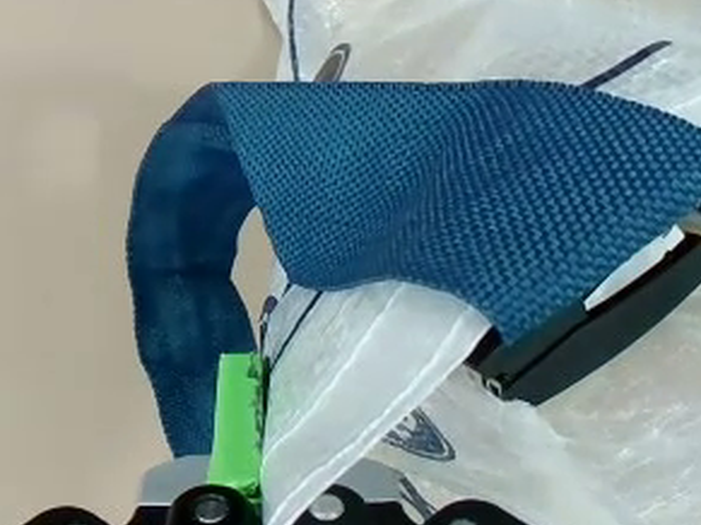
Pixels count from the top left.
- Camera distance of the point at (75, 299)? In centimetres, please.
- roughly 35.9 centimetres
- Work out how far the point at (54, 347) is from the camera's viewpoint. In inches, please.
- roughly 14.2 inches
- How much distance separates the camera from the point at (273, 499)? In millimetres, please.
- roughly 117 millimetres
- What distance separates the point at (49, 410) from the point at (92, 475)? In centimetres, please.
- roughly 3.5 centimetres
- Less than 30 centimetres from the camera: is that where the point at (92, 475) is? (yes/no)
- no
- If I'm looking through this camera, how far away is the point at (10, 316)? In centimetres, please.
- roughly 35.5 centimetres
